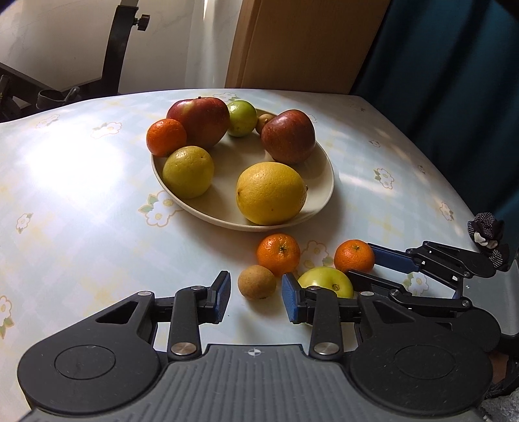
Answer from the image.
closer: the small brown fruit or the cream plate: The small brown fruit.
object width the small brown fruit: 0.028 m.
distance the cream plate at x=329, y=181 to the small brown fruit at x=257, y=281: 0.142 m.
